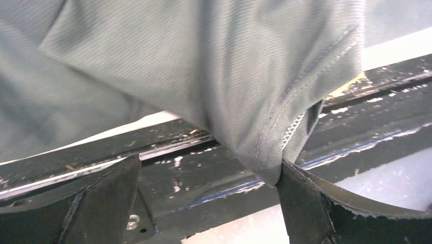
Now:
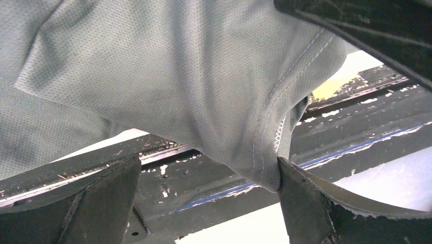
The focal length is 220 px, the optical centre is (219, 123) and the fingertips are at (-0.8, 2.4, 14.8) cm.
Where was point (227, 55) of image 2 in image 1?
[250, 42]
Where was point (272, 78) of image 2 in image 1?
[293, 72]
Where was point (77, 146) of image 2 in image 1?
[98, 128]
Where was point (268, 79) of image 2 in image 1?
[288, 73]
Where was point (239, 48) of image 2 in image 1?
[263, 35]
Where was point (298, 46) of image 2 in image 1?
[324, 42]
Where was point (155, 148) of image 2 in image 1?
[168, 140]
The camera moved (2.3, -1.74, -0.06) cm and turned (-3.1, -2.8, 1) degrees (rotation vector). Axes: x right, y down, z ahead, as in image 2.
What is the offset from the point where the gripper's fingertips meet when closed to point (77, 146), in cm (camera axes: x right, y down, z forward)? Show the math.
Same point in image 1: (98, 128)
Lens distortion: small
With the camera's turn undone = (98, 128) rotated by (3.1, 2.8, -1) degrees = (112, 118)
Disparity in x = 112 - 77 = 35 px
Pixels from centre = 112 - 219 = -107 px
Depth = (focal length * move right - pixels from centre * move ahead) / disparity = (220 * 2.3 - (-107) * (-0.06)) / 35 = (506 - 6.42) / 35 = 499.58 / 35 = 14.3 cm
Right of the camera: about -9.4 cm
Down from the camera: about 1.5 cm
Offset = (right, down, depth) - fingertips = (-9.4, 1.5, 14.3) - (-0.8, 2.4, 14.8) = (-8.6, -0.9, -0.5) cm
Between the fingers? no
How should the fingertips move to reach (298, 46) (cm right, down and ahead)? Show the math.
Same point in image 1: (324, 42)
Lens distortion: small
With the camera's turn undone = (324, 42) rotated by (3.1, 2.8, -1) degrees = (338, 24)
Disparity in x = 338 - 298 = 40 px
Pixels from centre = 338 - 219 = 119 px
Depth = (focal length * move right - pixels from centre * move ahead) / disparity = (220 * 2.3 - 119 * (-0.06)) / 40 = (506 - (-7.14)) / 40 = 513.14 / 40 = 12.8 cm
Right of the camera = (x - centre x) * depth / focal length = (298 - 219) * 12.8 / 220 = 4.6 cm
Down from the camera = (y - centre y) * depth / focal length = (46 - 123) * 12.8 / 220 = -4.5 cm
Offset = (right, down, depth) - fingertips = (4.6, -4.5, 12.8) - (-0.8, 2.4, 14.8) = (5.4, -6.9, -2.0) cm
Between the fingers? no
